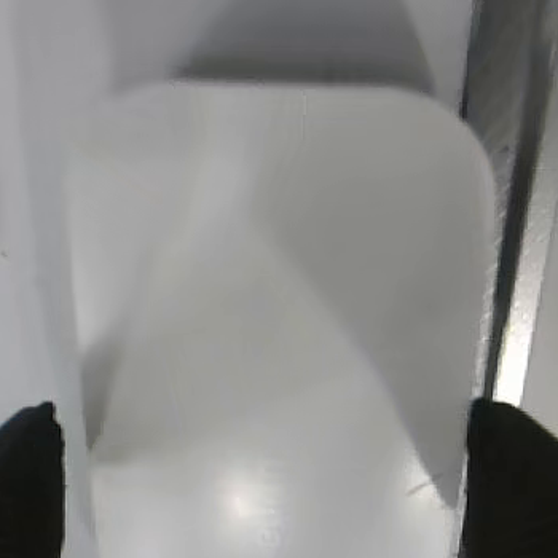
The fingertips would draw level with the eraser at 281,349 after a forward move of 0.9 centimetres.
